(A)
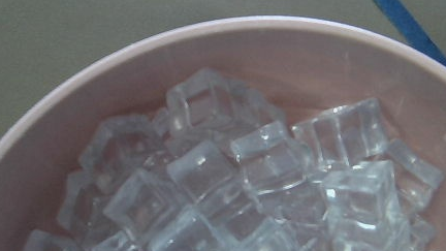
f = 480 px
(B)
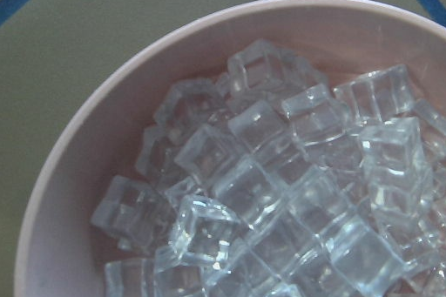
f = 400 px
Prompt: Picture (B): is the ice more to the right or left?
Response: right

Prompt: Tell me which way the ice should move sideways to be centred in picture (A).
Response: left

